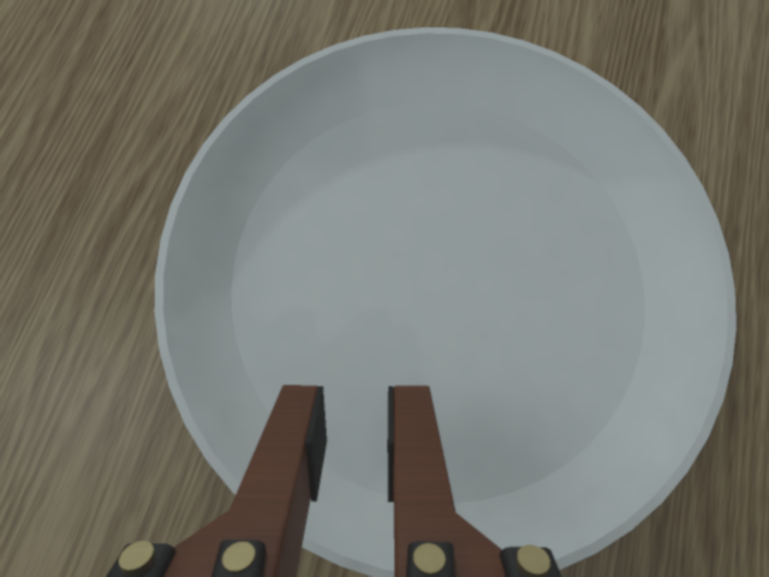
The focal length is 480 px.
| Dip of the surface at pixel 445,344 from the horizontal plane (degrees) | 0 |
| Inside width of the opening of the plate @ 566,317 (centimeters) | 17 |
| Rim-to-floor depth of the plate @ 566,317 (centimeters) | 2 |
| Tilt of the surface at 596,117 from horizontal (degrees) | 52 |
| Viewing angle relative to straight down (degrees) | 15 |
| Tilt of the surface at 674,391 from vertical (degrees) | 45 |
